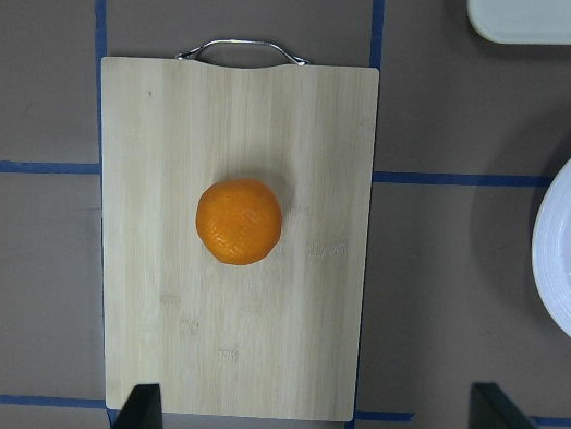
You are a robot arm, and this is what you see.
Operator: Compute the distance along the gripper's forward axis from the finger tips to the orange at (237, 221). (in meters)
Robot: approximately 0.233 m
Operator: Shift needed to aim at the orange at (237, 221), excluding any forward motion (meters)?
Robot: left by 0.041 m, then up by 0.027 m
